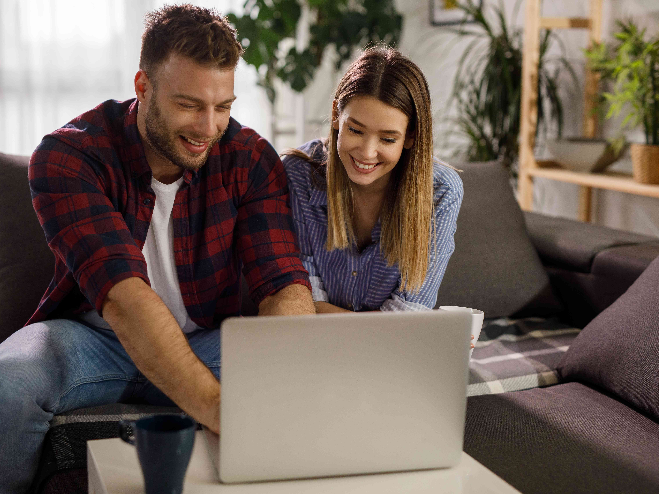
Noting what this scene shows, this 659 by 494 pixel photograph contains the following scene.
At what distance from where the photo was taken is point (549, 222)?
6.92 feet

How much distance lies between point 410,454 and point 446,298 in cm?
96

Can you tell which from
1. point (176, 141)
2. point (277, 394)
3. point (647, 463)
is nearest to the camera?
point (277, 394)

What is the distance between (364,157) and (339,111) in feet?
0.47

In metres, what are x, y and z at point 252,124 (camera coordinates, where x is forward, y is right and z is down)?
(4.13, -0.48, -0.77)

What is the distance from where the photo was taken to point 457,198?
150 cm

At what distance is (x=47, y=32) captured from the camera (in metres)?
3.61

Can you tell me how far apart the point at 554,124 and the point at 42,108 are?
109 inches

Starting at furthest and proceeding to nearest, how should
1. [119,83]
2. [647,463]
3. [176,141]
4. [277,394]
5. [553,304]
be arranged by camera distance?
[119,83] > [553,304] > [176,141] > [647,463] > [277,394]

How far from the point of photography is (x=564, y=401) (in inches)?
52.8

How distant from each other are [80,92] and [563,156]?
2676 millimetres

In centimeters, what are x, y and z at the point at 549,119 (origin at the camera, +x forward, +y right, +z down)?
(318, 105, -61)

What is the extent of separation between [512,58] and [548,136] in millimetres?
436

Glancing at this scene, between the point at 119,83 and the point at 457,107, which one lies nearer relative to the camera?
the point at 457,107

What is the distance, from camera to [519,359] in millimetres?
1589

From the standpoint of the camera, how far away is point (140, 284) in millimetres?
1135

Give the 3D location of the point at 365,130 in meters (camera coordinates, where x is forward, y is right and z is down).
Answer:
(1.35, 0.07, -0.24)

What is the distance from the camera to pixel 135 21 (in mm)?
3763

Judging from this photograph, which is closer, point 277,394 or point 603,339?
point 277,394

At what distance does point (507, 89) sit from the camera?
2.99 metres

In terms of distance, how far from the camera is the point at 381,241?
1.46 m

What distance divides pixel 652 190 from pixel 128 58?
290 cm

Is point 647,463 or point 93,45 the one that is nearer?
point 647,463
